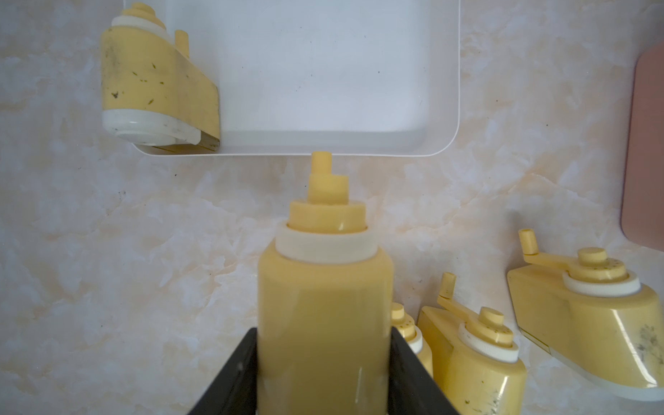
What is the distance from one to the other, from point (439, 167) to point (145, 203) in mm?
286

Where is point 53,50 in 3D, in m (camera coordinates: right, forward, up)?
(-0.276, 0.228, 0.146)

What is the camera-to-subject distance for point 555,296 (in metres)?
0.182

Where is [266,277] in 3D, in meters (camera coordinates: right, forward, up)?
(-0.018, 0.065, -0.018)

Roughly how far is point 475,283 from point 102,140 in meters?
0.385

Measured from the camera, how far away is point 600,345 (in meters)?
0.159

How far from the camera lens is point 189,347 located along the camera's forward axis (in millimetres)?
236

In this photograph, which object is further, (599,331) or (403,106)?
(403,106)

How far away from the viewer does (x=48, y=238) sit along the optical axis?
0.233 metres

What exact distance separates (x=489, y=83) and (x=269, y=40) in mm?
209

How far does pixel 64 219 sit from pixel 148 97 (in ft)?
0.624

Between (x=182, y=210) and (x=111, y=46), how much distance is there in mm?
131

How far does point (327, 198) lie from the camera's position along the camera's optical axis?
0.070 m

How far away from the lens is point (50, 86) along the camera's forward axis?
9.03 inches

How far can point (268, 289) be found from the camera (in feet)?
0.210

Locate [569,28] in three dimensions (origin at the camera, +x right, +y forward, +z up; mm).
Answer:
(219, 229, 154)

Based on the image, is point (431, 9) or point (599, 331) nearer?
point (599, 331)

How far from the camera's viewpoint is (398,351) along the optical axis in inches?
3.18

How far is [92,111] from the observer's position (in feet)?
0.755

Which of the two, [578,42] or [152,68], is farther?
[578,42]

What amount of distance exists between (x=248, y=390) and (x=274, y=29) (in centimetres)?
26.0
